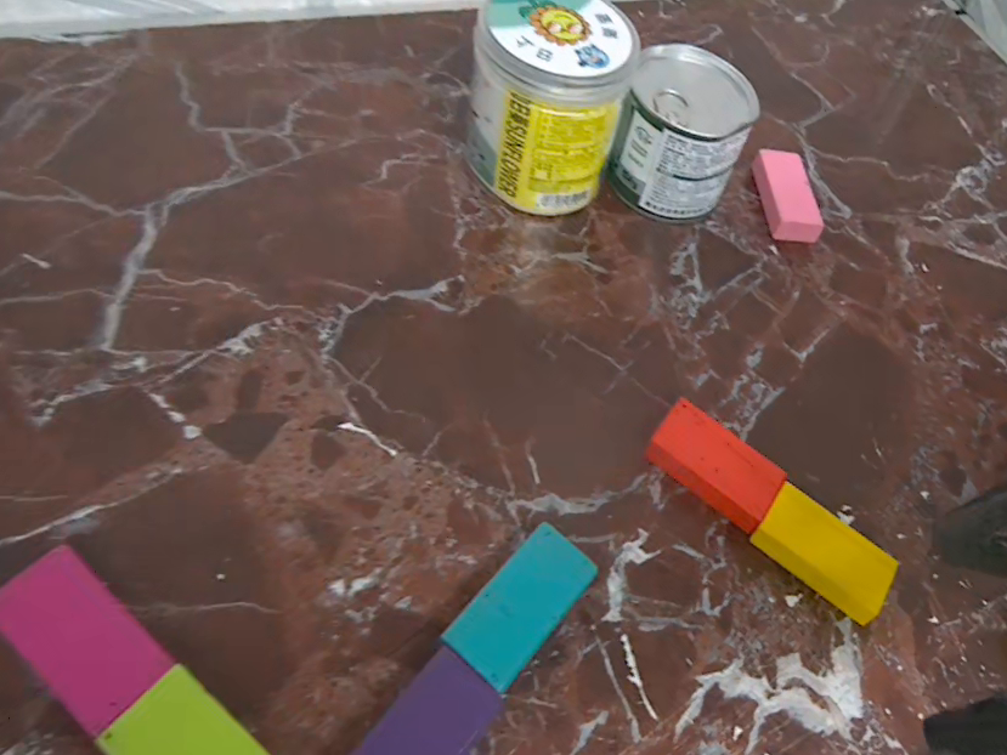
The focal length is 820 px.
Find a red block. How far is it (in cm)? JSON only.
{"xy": [707, 458], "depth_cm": 37.2}
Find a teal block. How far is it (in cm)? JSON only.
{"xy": [505, 625], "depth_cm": 30.5}
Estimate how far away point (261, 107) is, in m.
0.455
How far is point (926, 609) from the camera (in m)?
0.369
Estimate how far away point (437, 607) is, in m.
0.318
